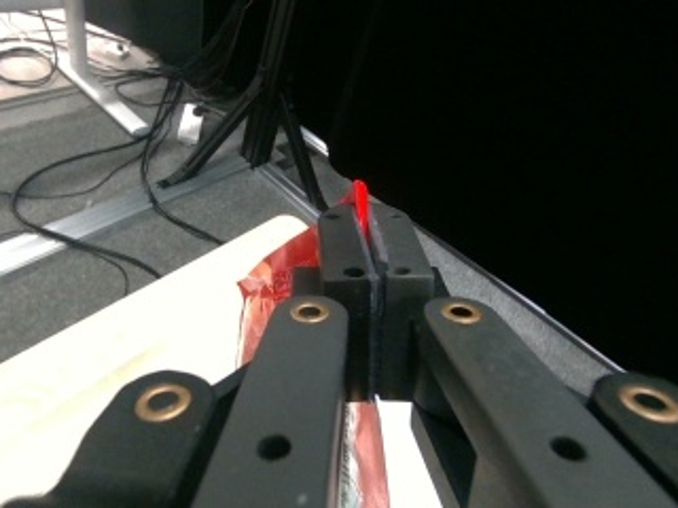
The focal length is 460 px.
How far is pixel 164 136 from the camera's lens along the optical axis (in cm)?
157.9

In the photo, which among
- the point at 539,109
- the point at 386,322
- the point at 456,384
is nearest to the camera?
the point at 456,384

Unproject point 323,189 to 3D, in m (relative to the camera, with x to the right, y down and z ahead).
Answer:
(-0.060, -0.239, 1.704)

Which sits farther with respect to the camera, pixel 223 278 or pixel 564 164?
pixel 564 164

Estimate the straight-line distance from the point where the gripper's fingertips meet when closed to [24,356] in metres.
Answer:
0.403

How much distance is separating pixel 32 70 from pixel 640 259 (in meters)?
1.965

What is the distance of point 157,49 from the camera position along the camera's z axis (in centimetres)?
172.6

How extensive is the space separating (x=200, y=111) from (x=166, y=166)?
0.323 m

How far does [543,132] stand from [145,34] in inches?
56.60

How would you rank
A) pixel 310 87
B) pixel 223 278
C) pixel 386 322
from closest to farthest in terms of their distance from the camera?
pixel 386 322 < pixel 223 278 < pixel 310 87

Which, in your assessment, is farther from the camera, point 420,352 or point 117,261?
point 117,261

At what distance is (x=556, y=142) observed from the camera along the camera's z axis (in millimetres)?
1176

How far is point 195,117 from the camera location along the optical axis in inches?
65.37

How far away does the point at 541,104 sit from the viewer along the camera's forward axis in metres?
1.152

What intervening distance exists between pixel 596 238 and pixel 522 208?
20.4cm

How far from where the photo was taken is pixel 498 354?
6.7cm

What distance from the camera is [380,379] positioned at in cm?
9.1

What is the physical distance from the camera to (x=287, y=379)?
0.202 ft

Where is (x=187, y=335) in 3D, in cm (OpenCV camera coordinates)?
(-12.7, 6.8, 38.1)

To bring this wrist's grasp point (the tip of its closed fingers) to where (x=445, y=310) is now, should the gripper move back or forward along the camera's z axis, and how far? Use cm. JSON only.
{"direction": "back", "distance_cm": 3.0}

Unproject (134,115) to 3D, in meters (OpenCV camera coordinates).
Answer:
(-0.705, -0.478, 1.563)

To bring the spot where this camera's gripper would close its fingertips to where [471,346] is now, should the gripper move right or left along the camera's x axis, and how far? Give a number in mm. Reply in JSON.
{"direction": "right", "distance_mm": 17}

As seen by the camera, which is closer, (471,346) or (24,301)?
(471,346)

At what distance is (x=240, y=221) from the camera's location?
1.438m

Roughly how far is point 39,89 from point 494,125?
1.446 m

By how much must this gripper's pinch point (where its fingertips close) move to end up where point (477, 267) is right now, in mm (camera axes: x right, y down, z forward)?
(494, 54, 1550)

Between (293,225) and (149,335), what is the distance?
0.232 meters
